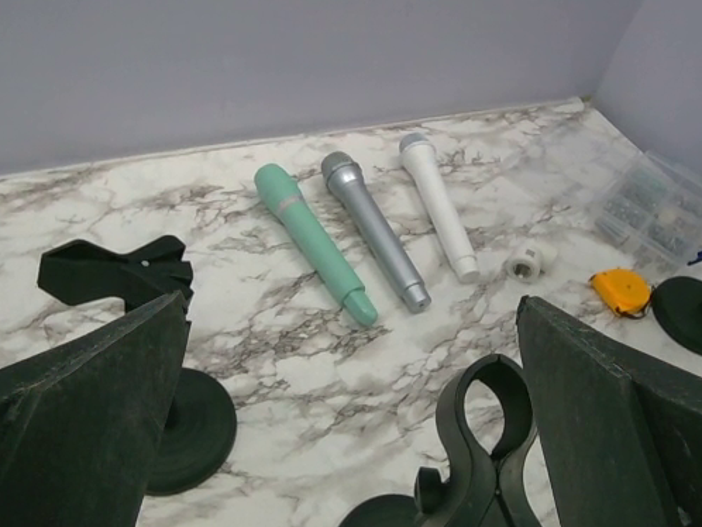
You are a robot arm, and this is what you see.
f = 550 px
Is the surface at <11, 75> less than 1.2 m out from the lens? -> yes
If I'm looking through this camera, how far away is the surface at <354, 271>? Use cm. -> 60.0 cm
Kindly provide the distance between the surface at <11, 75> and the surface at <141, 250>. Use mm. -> 389 mm
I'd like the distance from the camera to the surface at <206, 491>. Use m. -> 0.458 m
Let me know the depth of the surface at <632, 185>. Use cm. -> 80.4 cm
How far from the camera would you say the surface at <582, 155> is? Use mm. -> 842 mm
